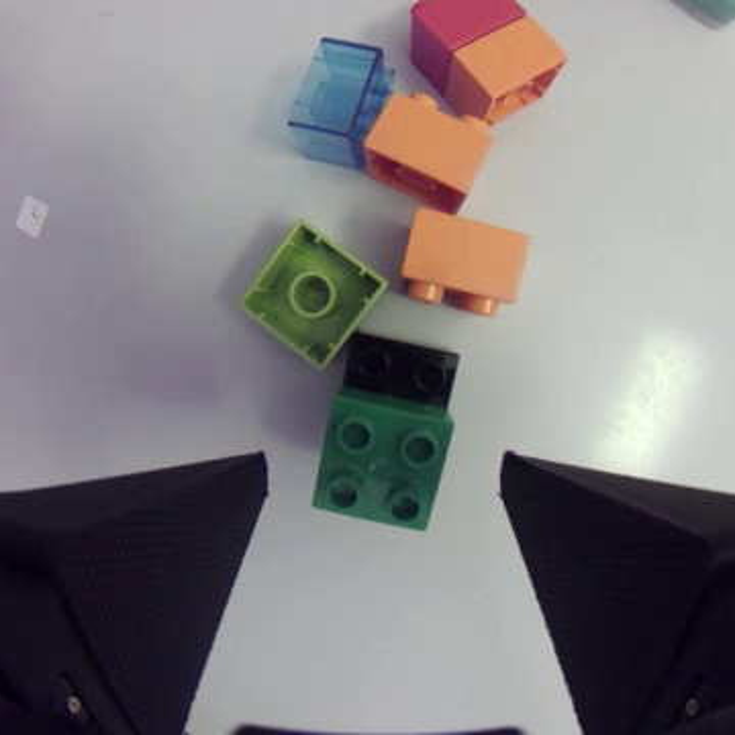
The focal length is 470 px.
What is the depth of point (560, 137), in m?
0.145
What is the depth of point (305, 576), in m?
0.158
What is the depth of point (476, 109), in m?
0.129
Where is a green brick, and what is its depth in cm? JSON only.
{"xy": [382, 466], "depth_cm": 11.5}
